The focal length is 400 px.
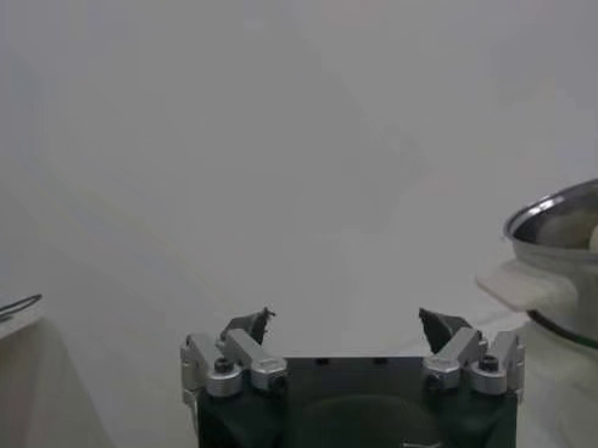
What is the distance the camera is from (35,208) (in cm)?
67.4

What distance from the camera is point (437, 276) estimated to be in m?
0.67

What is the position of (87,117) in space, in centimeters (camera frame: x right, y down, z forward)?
(-33.2, -16.7, 64.8)

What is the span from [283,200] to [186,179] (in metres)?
0.16

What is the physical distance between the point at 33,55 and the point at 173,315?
0.46 m

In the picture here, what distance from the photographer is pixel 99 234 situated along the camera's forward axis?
677mm

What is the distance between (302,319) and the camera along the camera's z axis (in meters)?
0.69

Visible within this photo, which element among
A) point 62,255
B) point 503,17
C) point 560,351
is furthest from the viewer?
point 62,255

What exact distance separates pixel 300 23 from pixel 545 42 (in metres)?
0.39

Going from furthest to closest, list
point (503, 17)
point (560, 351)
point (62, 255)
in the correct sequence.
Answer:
point (62, 255) > point (503, 17) > point (560, 351)

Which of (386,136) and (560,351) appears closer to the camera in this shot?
(560,351)

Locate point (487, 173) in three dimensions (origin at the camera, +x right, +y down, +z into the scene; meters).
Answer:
(0.313, -0.084, 0.645)

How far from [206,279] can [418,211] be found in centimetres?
37.3

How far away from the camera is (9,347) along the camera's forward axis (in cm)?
72.0

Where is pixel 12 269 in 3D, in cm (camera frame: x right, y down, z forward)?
(-47.7, 7.6, 69.3)

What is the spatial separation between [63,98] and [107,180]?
141 mm

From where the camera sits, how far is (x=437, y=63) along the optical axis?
0.62 metres

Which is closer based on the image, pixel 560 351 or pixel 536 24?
pixel 560 351

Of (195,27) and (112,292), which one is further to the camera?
(112,292)

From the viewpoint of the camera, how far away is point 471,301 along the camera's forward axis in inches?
26.67

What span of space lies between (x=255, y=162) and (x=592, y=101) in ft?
1.84

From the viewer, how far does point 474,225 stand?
65.9 centimetres

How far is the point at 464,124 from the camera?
24.97 inches
